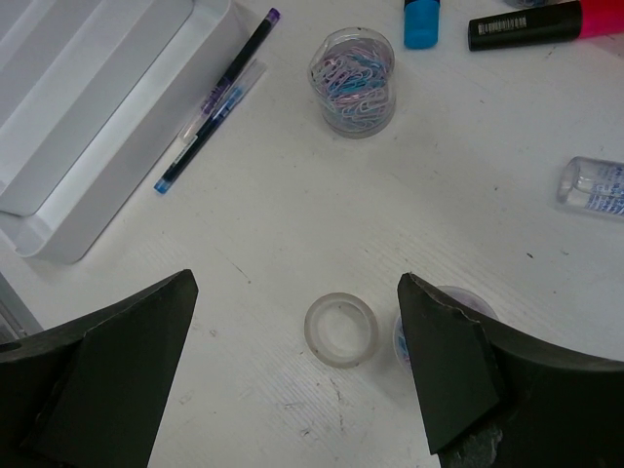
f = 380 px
Would moving the gripper 30 cm in its pointing direction leave it still before the pink cap? Yes or no? -> no
My fingers vs the pink cap: how far apart, left to right, in centimetres? -> 20.8 cm to the right
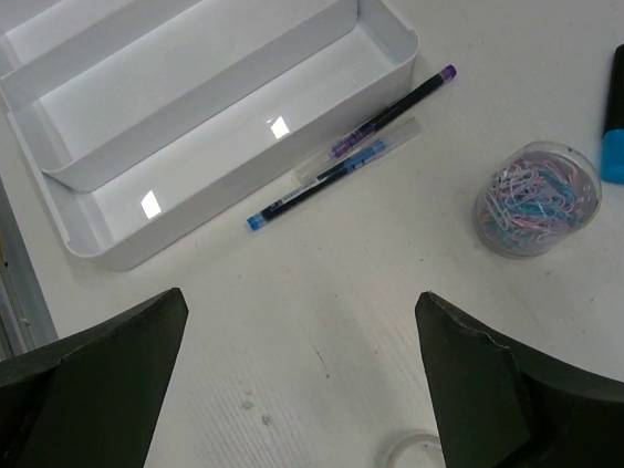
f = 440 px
Would moving the gripper 10 cm in its pointing direction leave it still before the marker @ (x=402, y=134)? Yes or no? -> yes
My fingers vs the marker @ (x=402, y=134): how far apart, left to right, in centimetres? -> 6.6 cm to the right
